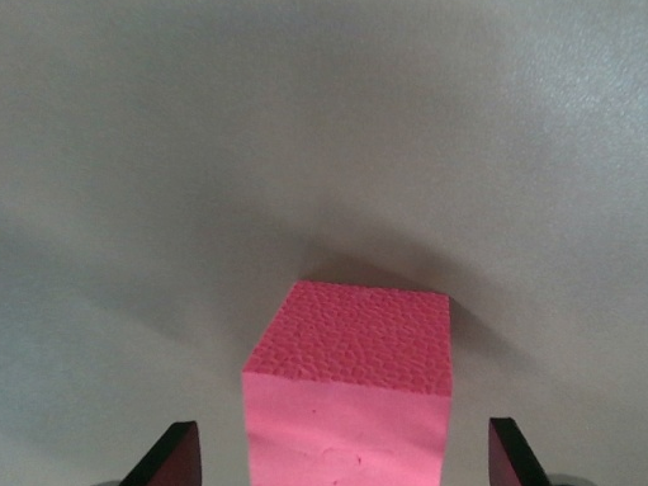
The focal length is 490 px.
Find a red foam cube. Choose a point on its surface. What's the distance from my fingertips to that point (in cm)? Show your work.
Where the fingertips would meet: at (344, 428), depth ≈ 16.4 cm
Red foam cube: at (349, 442), depth ≈ 14.4 cm
Ahead = object depth - fingertip depth = 14.4 - 16.4 = -2.0 cm
Right of the fingertips ≈ 0.3 cm
Down from the fingertips ≈ -0.3 cm
Total distance = √(ahead² + right² + down²) = √((-2.0)² + 0.3² + (-0.3)²) = 2.0 cm
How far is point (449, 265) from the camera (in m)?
0.18
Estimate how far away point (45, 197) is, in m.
0.19
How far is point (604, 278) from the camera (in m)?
0.18
